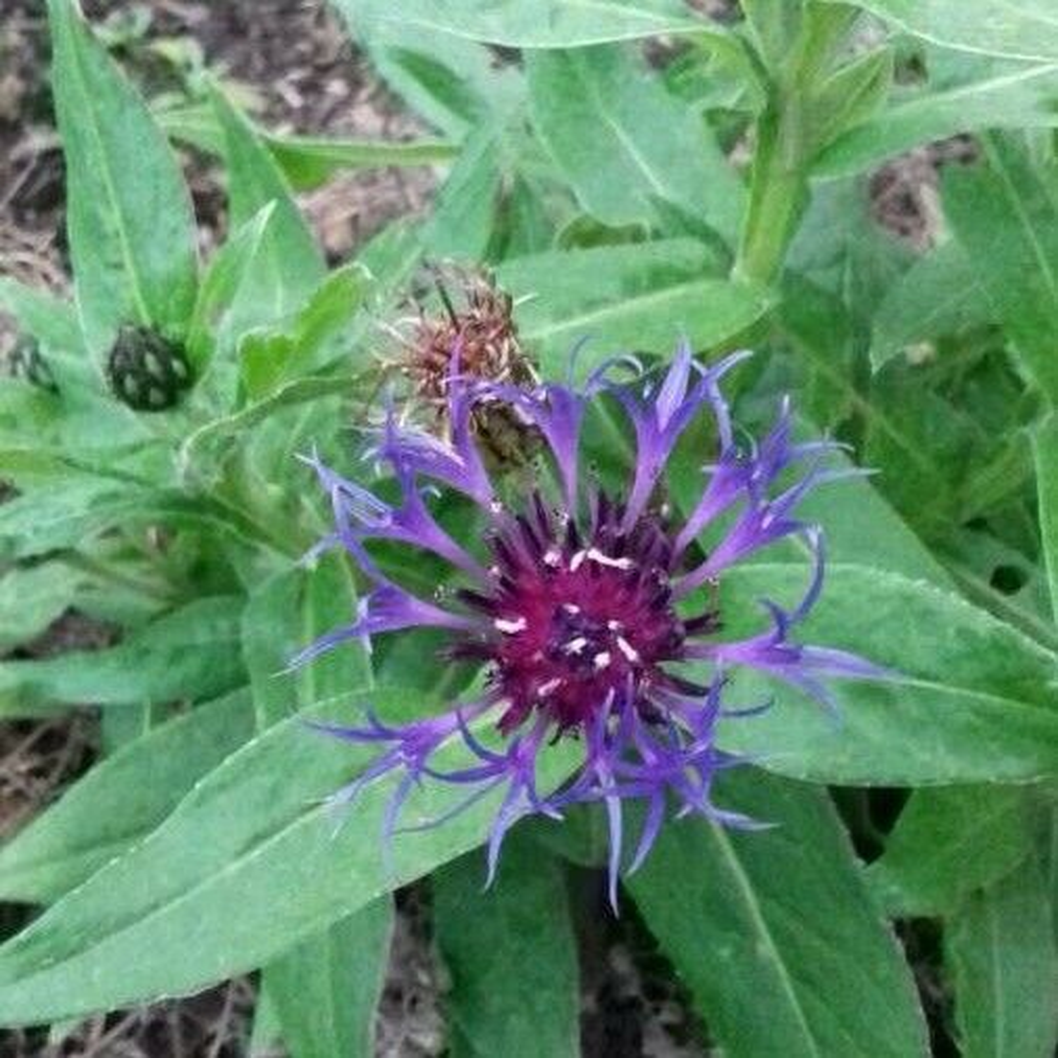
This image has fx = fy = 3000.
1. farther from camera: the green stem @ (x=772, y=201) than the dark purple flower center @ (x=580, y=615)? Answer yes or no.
yes
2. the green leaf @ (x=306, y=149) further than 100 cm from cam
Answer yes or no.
no
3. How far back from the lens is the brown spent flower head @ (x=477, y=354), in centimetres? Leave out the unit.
32.6
